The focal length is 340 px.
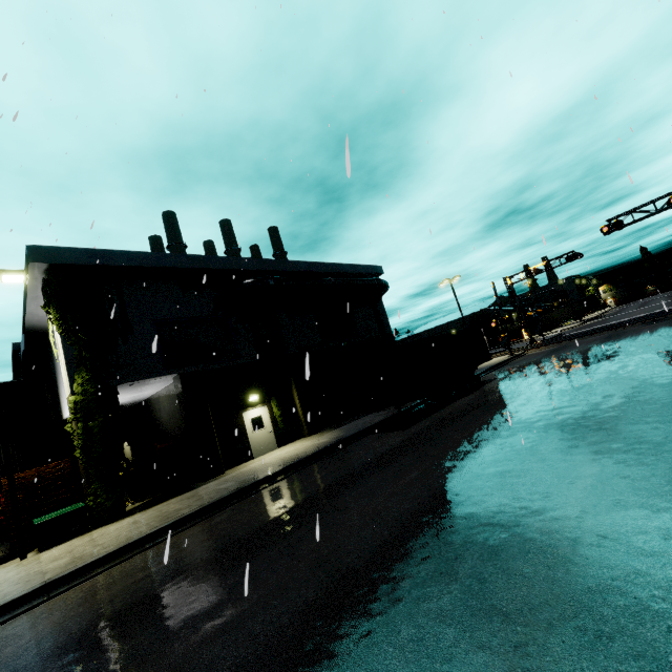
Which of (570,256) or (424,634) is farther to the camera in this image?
(570,256)

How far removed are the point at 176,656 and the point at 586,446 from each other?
7966 millimetres

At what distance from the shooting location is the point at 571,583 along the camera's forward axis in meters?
3.61

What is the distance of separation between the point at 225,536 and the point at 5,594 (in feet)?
17.1

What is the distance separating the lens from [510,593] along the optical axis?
3.72m

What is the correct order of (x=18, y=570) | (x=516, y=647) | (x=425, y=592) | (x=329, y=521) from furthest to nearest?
(x=18, y=570) → (x=329, y=521) → (x=425, y=592) → (x=516, y=647)

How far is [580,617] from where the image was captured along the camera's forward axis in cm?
318

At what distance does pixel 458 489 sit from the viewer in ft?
22.3

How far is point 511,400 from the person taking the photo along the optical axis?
1372 centimetres

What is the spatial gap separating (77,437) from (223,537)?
804cm

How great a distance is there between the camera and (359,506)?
7477 millimetres

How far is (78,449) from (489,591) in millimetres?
13927

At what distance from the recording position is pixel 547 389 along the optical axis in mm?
13867

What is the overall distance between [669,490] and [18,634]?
443 inches

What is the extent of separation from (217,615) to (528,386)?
15157mm

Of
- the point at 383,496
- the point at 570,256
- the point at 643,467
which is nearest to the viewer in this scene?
the point at 643,467

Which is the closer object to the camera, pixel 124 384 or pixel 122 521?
pixel 122 521

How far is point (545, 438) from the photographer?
27.0ft

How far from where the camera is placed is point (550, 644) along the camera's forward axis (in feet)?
9.88

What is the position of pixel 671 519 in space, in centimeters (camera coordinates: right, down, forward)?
(412, 225, 412)

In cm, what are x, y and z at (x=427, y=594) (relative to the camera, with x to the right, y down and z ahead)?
(112, 315, 409)

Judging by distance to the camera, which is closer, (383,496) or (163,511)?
(383,496)

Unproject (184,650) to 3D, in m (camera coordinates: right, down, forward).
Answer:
(-2.00, 4.14, 4.43)
